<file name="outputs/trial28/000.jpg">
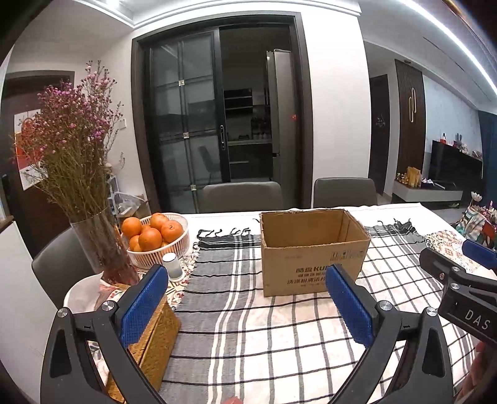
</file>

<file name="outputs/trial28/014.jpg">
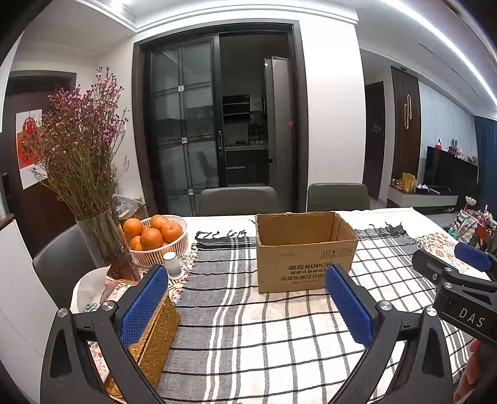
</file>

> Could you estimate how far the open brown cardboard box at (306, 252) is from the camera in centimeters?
It's about 38.3 centimeters away.
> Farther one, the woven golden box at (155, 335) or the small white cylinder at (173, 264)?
Farther: the small white cylinder
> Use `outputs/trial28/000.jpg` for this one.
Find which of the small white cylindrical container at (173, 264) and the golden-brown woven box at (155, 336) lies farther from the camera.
The small white cylindrical container is further.
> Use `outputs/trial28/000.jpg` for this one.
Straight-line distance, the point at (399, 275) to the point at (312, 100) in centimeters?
Roughly 142.0 centimeters in a straight line.
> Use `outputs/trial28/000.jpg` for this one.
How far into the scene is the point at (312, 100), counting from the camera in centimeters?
130.1 centimeters or so.
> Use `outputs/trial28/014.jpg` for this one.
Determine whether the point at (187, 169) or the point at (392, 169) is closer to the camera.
Should be the point at (187, 169).
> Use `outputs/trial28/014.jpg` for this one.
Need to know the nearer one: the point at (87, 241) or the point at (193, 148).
That would be the point at (87, 241).
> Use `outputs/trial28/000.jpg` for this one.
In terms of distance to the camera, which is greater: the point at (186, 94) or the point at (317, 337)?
It would be the point at (186, 94).
